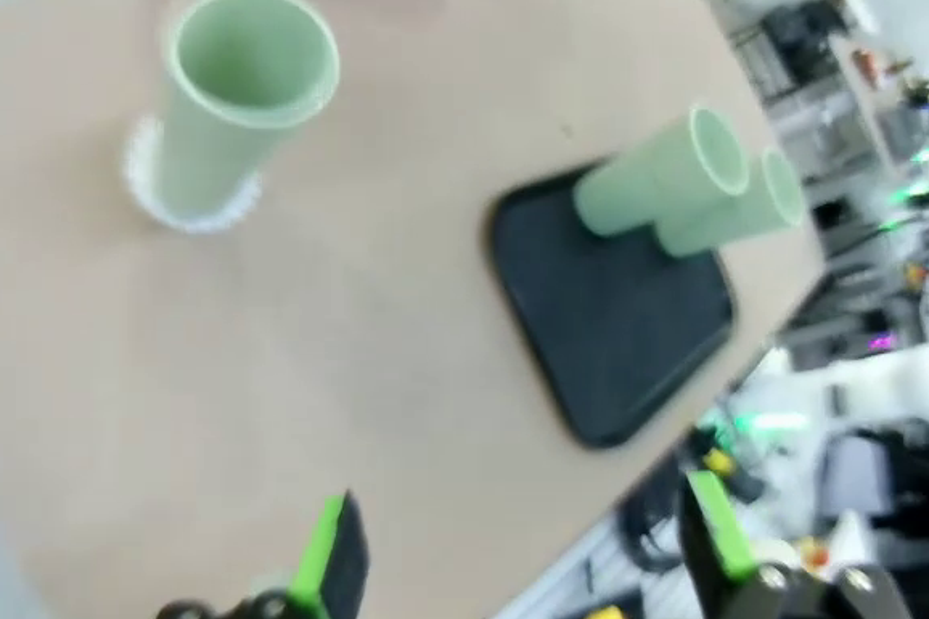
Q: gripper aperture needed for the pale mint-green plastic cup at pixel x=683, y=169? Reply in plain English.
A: Looks like 74 mm.
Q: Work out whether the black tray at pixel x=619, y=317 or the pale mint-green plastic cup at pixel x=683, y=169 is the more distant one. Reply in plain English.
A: Farther: the black tray
